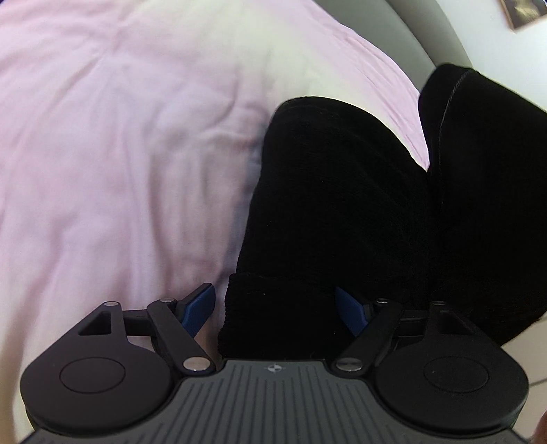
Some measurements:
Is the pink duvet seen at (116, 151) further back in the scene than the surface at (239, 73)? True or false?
False

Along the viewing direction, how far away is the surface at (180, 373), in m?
~0.057 meters

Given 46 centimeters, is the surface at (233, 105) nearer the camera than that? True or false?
True

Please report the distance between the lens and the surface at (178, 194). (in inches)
~5.5 inches

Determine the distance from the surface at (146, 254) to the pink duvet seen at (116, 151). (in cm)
~5.9 centimeters

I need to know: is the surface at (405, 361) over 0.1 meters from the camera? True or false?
False

